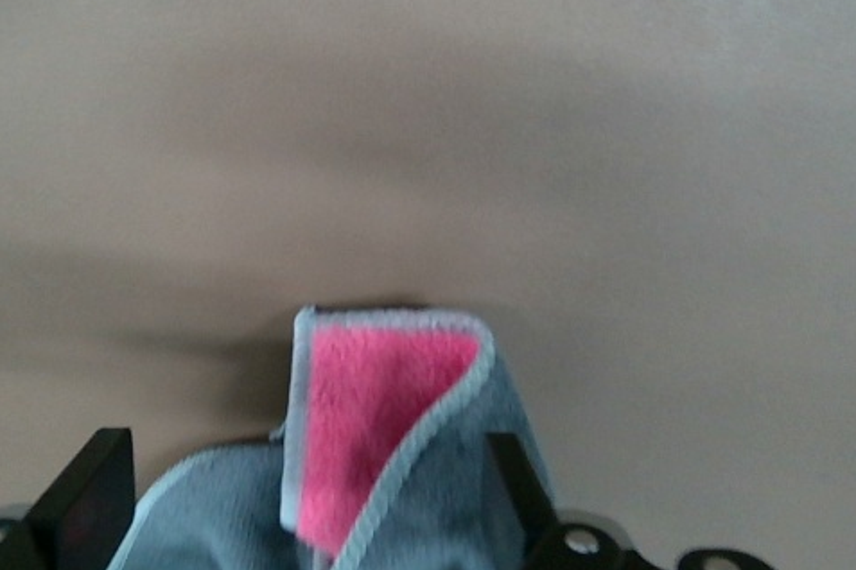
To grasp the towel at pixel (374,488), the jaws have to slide right.
